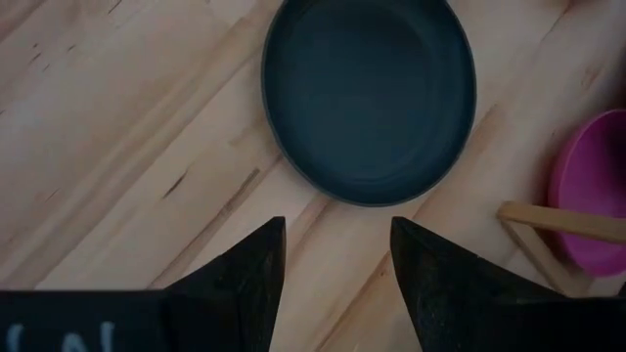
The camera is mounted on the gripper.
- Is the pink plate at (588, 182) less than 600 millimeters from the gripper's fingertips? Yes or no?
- Yes
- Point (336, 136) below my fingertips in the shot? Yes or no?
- No.
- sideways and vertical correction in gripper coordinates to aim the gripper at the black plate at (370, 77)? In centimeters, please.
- It's 3.8 centimeters to the right and 4.4 centimeters up.
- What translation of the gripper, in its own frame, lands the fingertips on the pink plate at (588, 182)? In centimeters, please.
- In the gripper frame, the offset from the fingertips to the pink plate at (588, 182) is 32.3 centimeters to the right, 7.9 centimeters down and 26.3 centimeters forward.
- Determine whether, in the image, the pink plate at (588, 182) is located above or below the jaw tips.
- In the image, the pink plate at (588, 182) is above the jaw tips.
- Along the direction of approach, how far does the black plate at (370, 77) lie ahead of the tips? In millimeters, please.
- 195 millimeters ahead.
